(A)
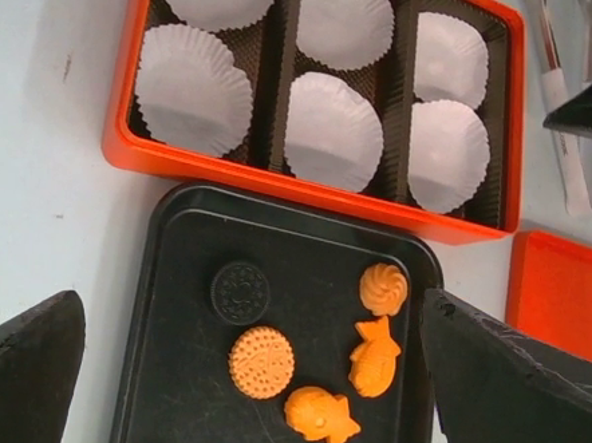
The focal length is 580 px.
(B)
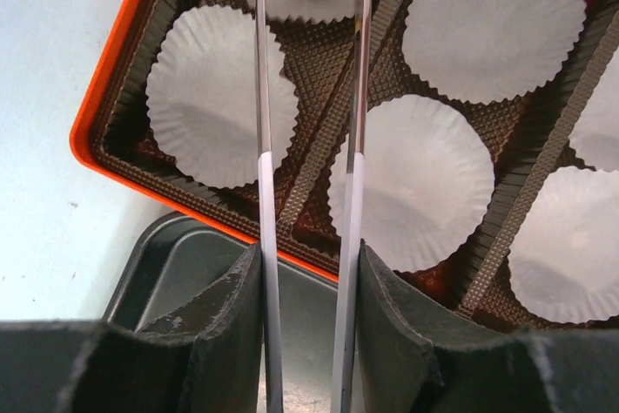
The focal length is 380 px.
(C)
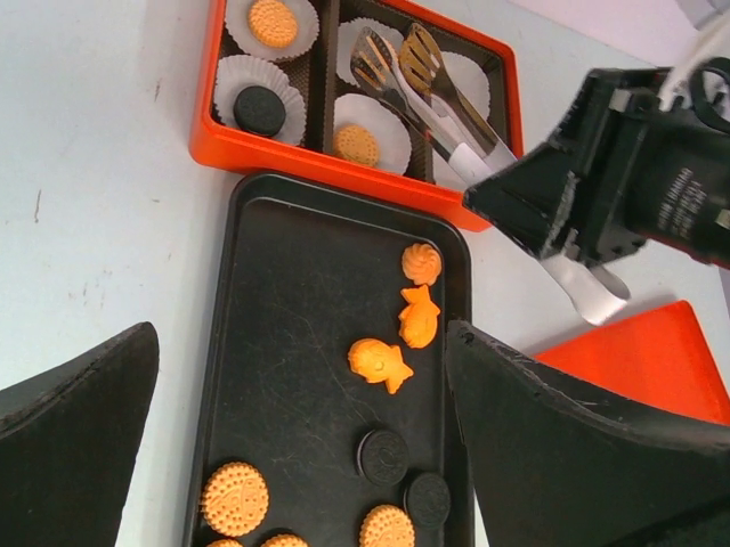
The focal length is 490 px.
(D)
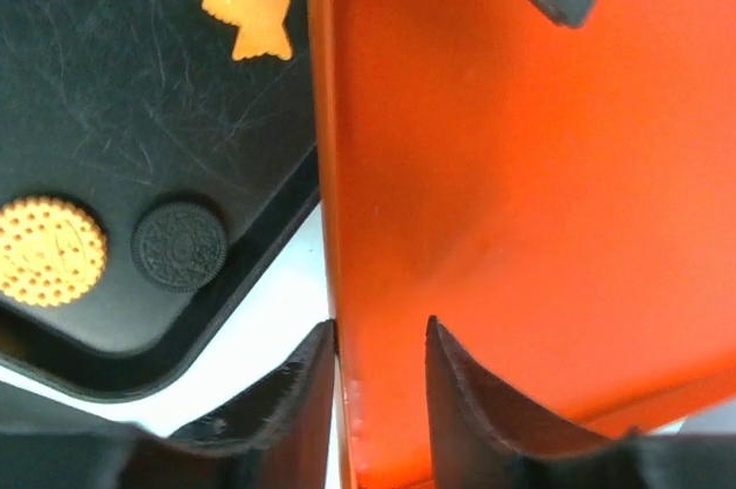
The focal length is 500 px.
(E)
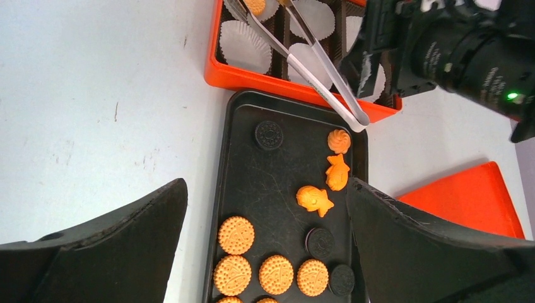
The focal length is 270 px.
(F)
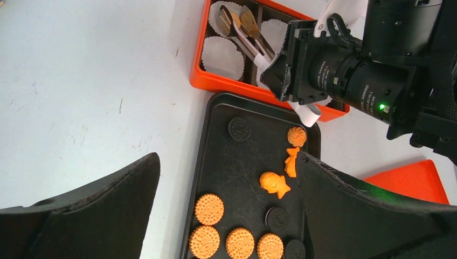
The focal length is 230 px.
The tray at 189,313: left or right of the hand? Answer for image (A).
Left for the tray at 189,313.

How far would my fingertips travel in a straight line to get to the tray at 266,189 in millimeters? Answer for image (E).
I estimate 243 mm.

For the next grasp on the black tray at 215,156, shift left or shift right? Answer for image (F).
Left, I think.

